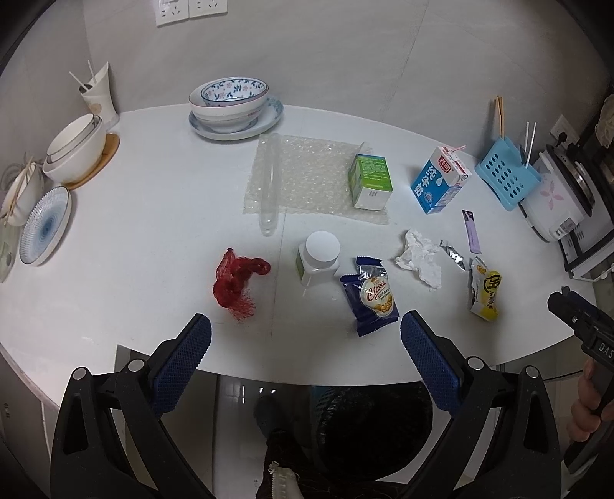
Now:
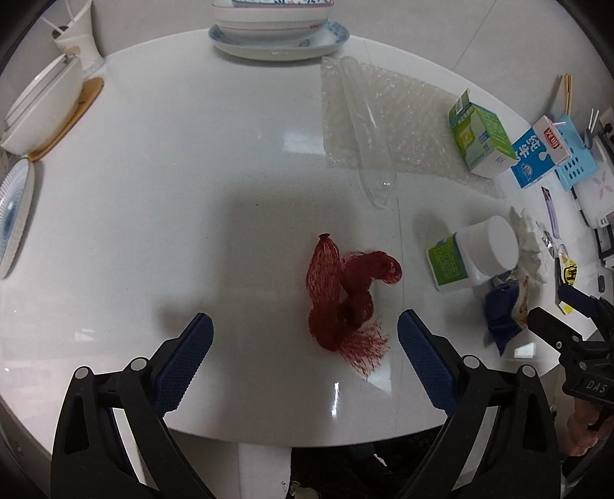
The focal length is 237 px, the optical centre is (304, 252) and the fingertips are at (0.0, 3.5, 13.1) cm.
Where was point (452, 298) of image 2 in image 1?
[315, 290]
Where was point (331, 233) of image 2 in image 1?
[233, 248]
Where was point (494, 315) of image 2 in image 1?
[357, 306]
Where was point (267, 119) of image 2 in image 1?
[216, 184]
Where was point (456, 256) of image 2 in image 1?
[300, 259]
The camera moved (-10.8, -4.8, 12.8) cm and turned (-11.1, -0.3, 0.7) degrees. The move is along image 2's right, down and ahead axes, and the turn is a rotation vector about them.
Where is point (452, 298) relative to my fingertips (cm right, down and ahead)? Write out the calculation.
In image 1: (315, 290)
Lens distortion: too large to triangulate
Depth by eye ≈ 16.9 cm
Right of the camera ≈ 12.5 cm
Down from the camera ≈ 3.8 cm
Offset = (right, down, depth) - fingertips = (12.5, 3.8, 16.9) - (0.0, 3.5, 13.1) = (12.5, 0.3, 3.8) cm
Would closing now pinch that exact spot? no
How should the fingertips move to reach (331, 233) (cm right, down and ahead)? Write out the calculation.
In image 1: (233, 248)
Lens distortion: small
Without the rotation = (233, 248) rotated by (11.1, 0.3, -0.7) degrees = (232, 202)
Shift in x = 232 - 331 = -99 px
Pixels from centre = 232 - 304 = -72 px
Depth = (focal length × move right - pixels from centre × move ahead) / shift = (237 × (-10.8) - (-72) × 12.8) / (-99) = (-2559.6 - (-921.6)) / (-99) = -1638 / (-99) = 16.5 cm
Right of the camera = (x - centre x) × depth / focal length = (331 - 304) × 16.5 / 237 = 1.9 cm
Down from the camera = (y - centre y) × depth / focal length = (233 - 252) × 16.5 / 237 = -1.3 cm
Offset = (right, down, depth) - fingertips = (1.9, -1.3, 16.5) - (0.0, 3.5, 13.1) = (1.9, -4.8, 3.4) cm
Would closing now pinch that exact spot? no
